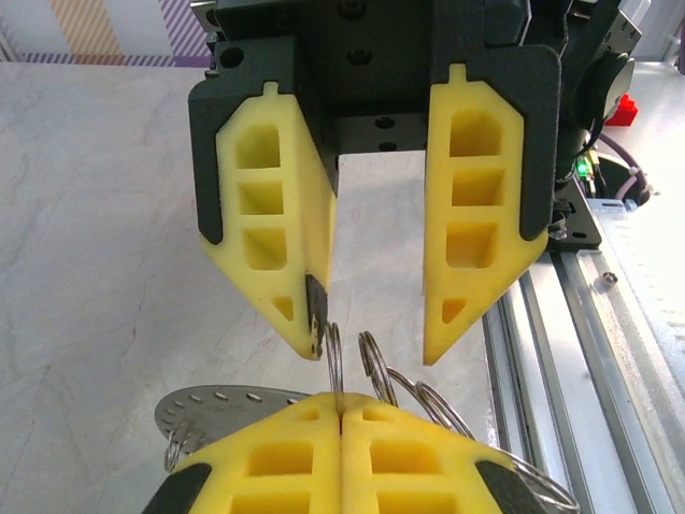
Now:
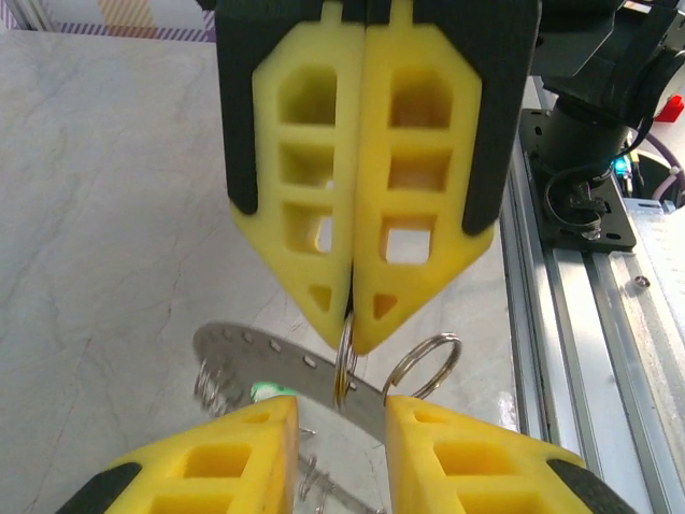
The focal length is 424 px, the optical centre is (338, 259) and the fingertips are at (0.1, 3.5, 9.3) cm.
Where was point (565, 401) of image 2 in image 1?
[541, 400]
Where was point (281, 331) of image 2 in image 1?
[250, 347]
